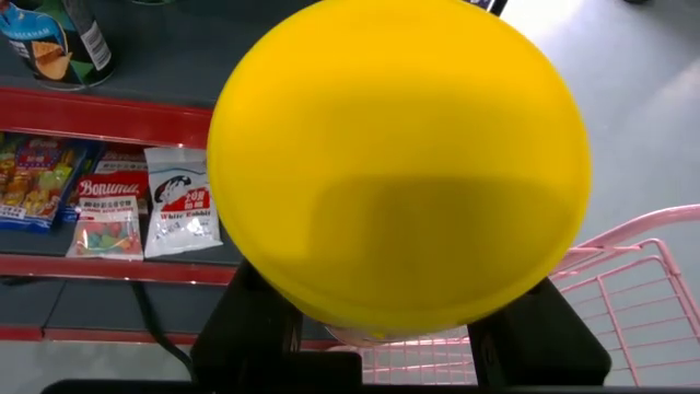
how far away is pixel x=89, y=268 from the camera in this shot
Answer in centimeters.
66 centimeters.
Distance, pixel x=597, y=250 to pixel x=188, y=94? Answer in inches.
23 inches.
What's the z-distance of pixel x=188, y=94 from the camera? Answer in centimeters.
33 centimeters.
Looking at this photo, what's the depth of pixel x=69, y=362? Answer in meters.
0.97 meters.
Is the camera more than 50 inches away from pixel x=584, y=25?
Yes.
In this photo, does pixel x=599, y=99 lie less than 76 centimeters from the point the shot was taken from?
No.
